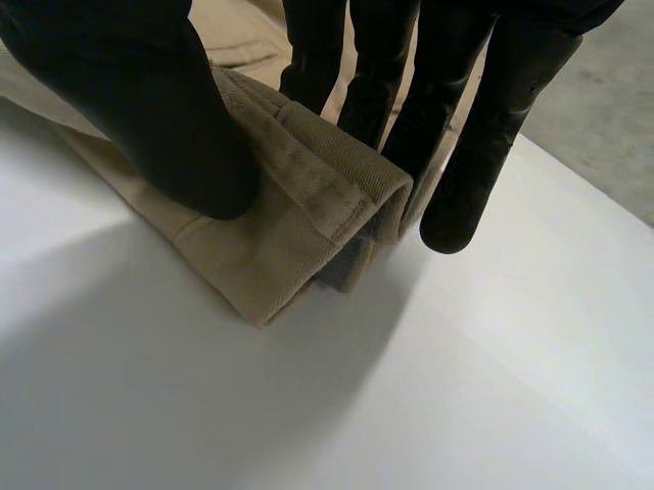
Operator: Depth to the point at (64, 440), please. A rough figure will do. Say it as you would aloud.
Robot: eighteen centimetres
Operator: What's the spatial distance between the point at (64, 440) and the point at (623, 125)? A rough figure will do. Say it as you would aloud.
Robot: seventy centimetres
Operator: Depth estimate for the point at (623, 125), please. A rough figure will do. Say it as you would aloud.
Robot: fifty-five centimetres
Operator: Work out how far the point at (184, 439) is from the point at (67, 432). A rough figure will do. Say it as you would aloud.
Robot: five centimetres
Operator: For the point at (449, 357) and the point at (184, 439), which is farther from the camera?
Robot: the point at (449, 357)
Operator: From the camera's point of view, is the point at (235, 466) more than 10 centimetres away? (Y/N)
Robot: Y
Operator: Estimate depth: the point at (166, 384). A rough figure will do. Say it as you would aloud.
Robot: twenty centimetres
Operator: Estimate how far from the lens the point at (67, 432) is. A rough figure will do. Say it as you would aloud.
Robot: eighteen centimetres
